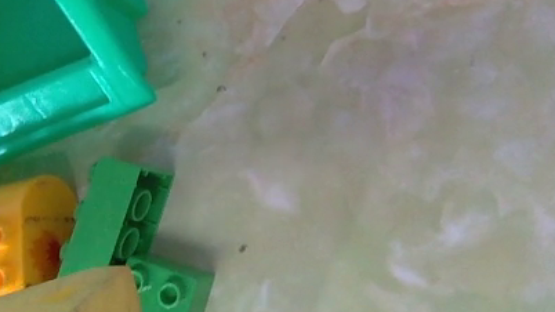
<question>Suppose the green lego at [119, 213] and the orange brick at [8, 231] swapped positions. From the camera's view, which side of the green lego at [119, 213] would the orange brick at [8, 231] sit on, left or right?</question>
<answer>Right</answer>
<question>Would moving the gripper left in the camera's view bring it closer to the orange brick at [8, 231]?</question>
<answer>Yes</answer>
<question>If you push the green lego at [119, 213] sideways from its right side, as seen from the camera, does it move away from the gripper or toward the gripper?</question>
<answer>Away from the gripper</answer>
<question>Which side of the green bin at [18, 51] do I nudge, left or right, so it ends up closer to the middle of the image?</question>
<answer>Left</answer>
